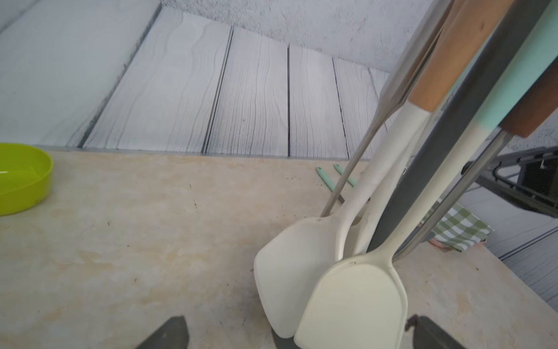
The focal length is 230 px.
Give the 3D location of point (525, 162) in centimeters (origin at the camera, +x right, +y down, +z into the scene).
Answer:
(23.1, -1.1, 20.5)

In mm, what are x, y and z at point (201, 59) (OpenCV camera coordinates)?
(-150, -208, 478)

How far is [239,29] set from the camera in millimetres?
481

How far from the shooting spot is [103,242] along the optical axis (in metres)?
0.324

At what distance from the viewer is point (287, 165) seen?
1.985 feet

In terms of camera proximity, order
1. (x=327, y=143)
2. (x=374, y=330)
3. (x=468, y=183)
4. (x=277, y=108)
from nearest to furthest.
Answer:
(x=468, y=183) → (x=374, y=330) → (x=277, y=108) → (x=327, y=143)

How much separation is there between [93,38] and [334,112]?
518 mm

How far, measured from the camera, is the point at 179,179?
1.509 feet

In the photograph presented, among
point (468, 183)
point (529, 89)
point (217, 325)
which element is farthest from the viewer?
point (217, 325)

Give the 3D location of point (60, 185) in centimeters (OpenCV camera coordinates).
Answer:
(-33.8, 1.7, 37.9)

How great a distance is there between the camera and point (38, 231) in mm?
314

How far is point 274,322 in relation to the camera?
20.3cm

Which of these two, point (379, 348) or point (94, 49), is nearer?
point (379, 348)

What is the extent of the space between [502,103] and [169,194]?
442 millimetres

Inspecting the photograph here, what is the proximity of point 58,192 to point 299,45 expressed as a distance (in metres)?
0.515

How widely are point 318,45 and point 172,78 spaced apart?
0.331 metres

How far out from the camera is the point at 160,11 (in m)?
0.423

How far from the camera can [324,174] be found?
618mm

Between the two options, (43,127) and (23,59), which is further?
(43,127)

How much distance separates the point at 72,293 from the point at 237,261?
19.1 cm

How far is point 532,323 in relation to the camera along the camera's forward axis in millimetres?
414

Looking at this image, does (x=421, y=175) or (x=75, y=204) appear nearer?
(x=421, y=175)

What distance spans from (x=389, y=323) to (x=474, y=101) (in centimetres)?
16.8
